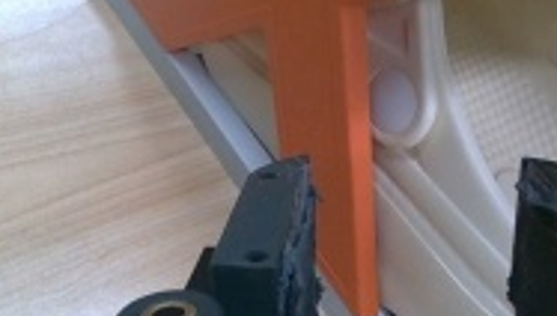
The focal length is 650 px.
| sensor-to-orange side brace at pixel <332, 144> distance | 163 mm. |
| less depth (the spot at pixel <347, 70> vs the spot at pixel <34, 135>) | The spot at pixel <347, 70>. |
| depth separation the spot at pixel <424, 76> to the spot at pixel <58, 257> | 33 mm. |
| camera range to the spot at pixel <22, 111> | 208 mm. |
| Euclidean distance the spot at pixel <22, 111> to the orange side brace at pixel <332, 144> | 102 mm. |
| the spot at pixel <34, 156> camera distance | 201 mm. |
